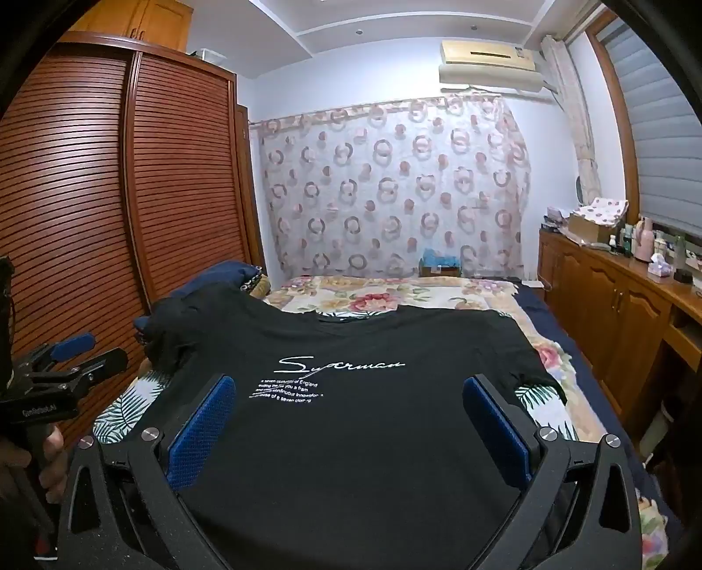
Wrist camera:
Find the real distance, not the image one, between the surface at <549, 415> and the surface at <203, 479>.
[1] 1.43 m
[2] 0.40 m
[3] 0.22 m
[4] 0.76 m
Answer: 2
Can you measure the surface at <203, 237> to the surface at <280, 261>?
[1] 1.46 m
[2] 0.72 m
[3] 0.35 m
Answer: 1
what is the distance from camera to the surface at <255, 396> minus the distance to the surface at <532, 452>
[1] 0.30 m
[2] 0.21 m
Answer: 1
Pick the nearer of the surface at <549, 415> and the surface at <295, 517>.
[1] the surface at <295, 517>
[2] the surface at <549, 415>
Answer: 1
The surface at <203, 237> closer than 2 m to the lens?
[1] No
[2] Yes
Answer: 2
